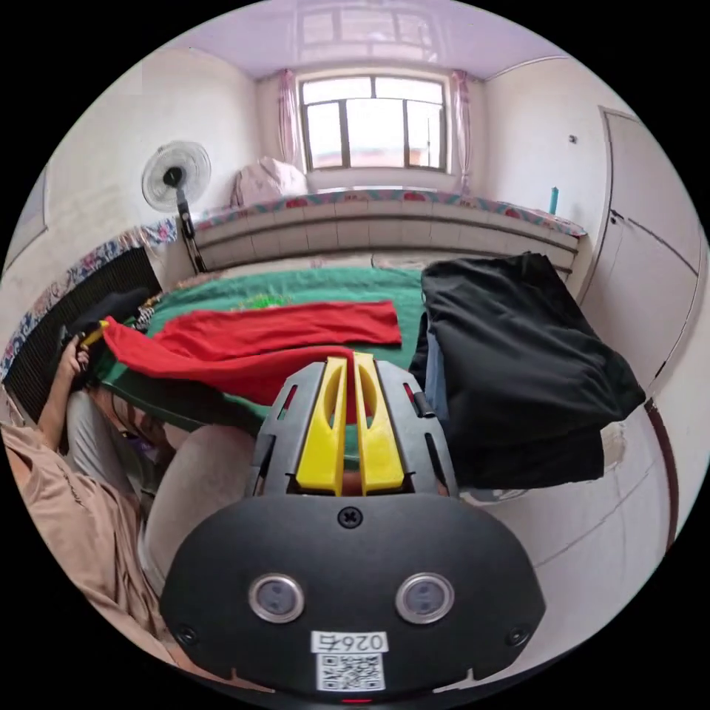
- distance from the green bed cover at <310, 285> to the spot at pixel <439, 319>?
- 670mm
- From where this photo was taken, how far away is the spot at pixel <225, 207>?
- 2001mm
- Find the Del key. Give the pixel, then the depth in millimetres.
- no Del key visible
